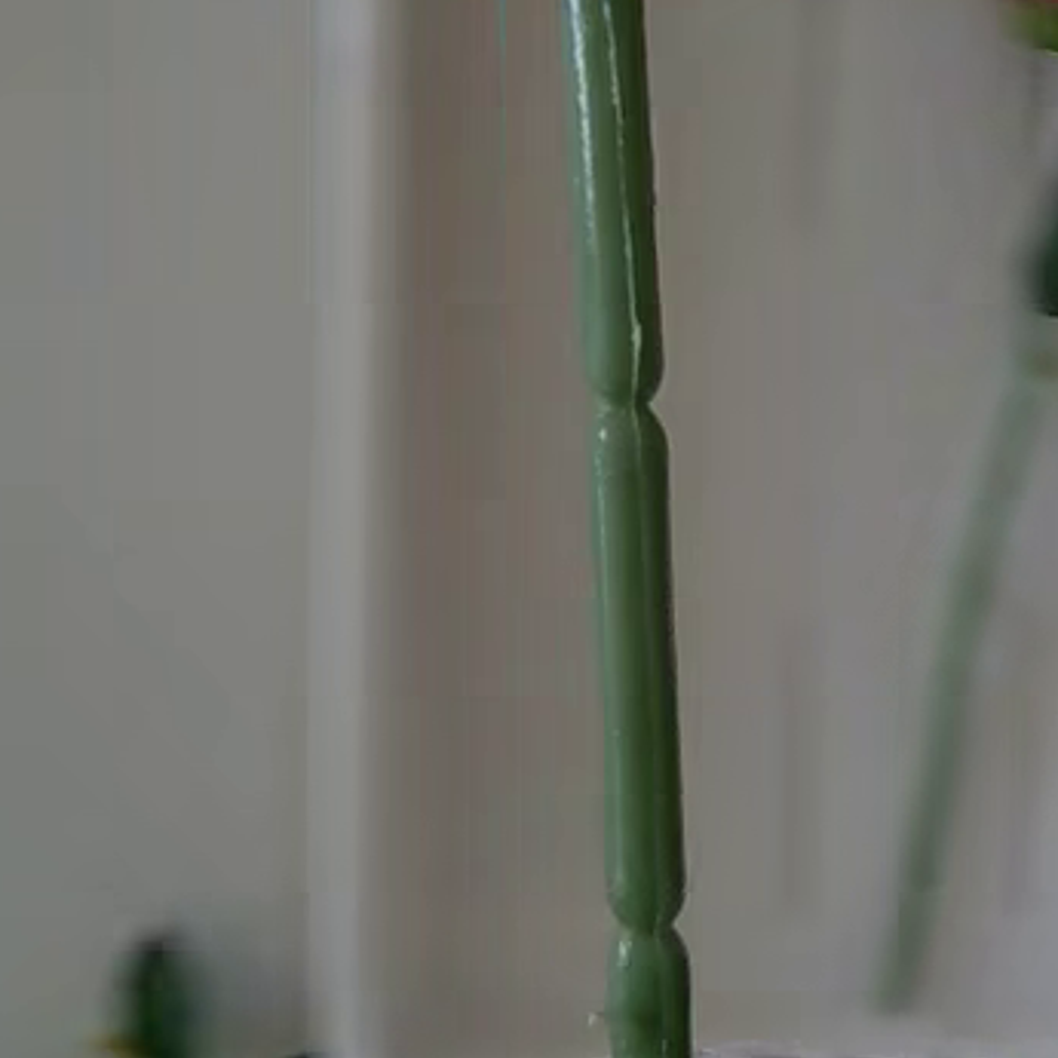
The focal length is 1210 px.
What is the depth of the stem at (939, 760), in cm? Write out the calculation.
Actual size ≈ 18.1 cm
Edges: (887, 1008), (1030, 329)
Size in pixels = sqrt((1030 - 887)^2 + (1008 - 329)^2) = 694 px
Depth = focal length * actual size / size in pixels = 1210 * 18.1 / 694 = 31.6 cm
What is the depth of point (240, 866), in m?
0.33
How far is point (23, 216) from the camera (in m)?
0.32
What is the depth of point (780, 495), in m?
0.31
